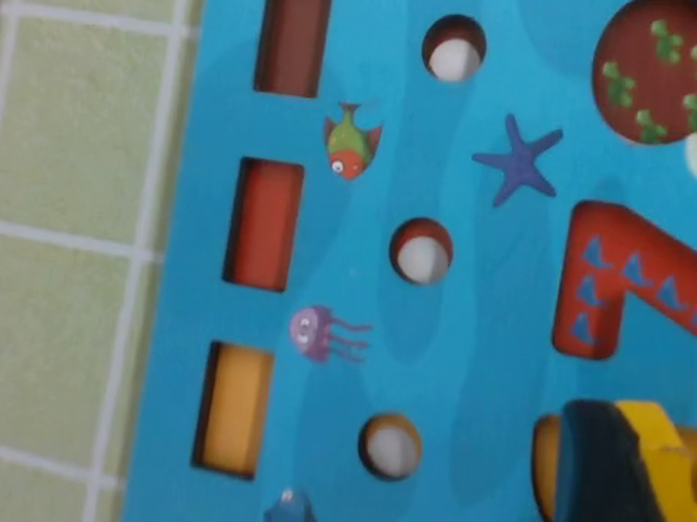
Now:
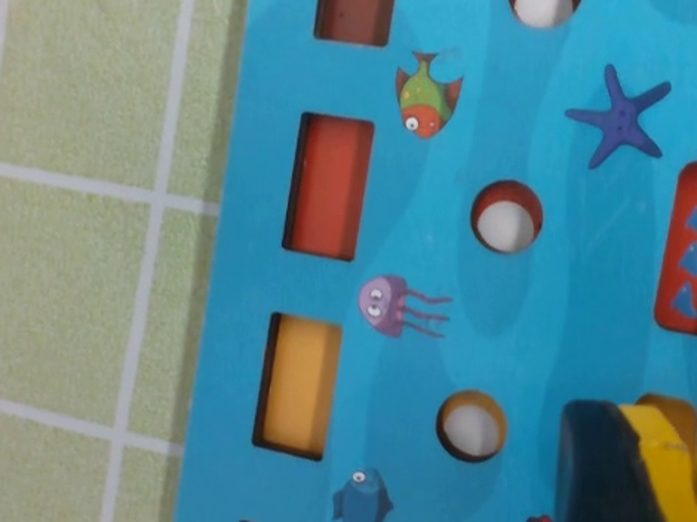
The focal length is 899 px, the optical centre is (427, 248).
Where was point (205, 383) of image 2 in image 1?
[149, 408]
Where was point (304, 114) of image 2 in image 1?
[243, 159]
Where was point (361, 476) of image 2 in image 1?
[288, 495]
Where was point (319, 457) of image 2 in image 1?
[251, 477]
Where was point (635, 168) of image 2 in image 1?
[533, 206]
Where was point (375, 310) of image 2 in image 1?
[304, 338]
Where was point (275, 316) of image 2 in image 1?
[214, 344]
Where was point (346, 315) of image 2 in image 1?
[277, 342]
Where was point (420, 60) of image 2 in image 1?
[345, 109]
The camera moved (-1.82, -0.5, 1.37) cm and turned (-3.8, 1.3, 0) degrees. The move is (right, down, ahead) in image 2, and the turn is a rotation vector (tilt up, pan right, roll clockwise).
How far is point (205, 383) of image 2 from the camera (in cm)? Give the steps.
Match in image 1: (149, 408)
Lens distortion: small
Without the rotation = (149, 408) rotated by (3.8, -1.3, 0) degrees = (129, 348)
Shift in x = 129 - 205 = -76 px
Pixels from centre = 129 - 427 = -298 px
Depth = (focal length × move right - pixels from centre × move ahead) / shift = (899 × (-1.82) - (-298) × 1.37) / (-76) = (-1636.18 - (-408.26)) / (-76) = -1227.92 / (-76) = 16.2 cm
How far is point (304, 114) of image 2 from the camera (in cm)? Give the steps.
Match in image 1: (243, 159)
Lens distortion: small
Without the rotation = (243, 159) rotated by (3.8, -1.3, 0) degrees = (220, 98)
Shift in x = 220 - 304 = -84 px
Pixels from centre = 220 - 427 = -207 px
Depth = (focal length × move right - pixels from centre × move ahead) / shift = (899 × (-1.82) - (-207) × 1.37) / (-84) = (-1636.18 - (-283.59)) / (-84) = -1352.59 / (-84) = 16.1 cm
